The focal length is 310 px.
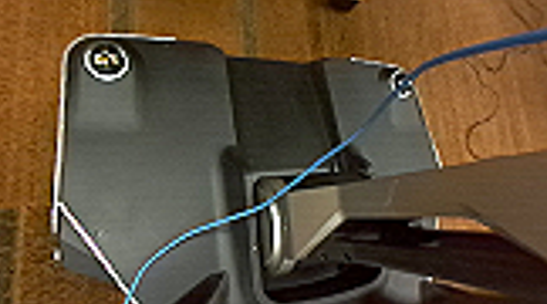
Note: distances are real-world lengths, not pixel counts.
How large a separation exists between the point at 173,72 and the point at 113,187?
0.185 metres

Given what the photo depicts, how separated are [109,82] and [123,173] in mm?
127

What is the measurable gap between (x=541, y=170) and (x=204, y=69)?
426 mm

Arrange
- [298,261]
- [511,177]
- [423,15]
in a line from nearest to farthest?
[511,177]
[298,261]
[423,15]

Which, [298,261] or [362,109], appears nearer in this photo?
[298,261]

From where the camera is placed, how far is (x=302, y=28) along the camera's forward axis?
92.0 centimetres

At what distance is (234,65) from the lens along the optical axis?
54.3 centimetres

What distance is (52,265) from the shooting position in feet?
1.943

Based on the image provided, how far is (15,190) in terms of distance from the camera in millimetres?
590

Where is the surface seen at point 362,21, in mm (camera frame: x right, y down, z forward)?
(298, -433, 1024)

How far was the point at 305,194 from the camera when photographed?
315mm

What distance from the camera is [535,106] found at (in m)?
1.340

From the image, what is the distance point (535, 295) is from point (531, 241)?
0.045 meters

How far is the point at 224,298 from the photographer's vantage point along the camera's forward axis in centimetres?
11.4

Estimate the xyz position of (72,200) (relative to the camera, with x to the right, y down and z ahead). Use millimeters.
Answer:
(-236, 58, 358)

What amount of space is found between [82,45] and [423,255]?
46.9 centimetres

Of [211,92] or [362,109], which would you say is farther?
[362,109]

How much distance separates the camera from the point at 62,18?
66.8cm

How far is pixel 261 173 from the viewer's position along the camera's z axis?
0.466 m

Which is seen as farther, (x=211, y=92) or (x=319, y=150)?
(x=319, y=150)

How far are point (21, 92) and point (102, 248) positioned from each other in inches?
18.67

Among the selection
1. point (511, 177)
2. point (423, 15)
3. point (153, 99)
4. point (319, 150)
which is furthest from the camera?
point (423, 15)

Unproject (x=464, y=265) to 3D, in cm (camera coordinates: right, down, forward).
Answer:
(12.2, 7.2, 19.4)
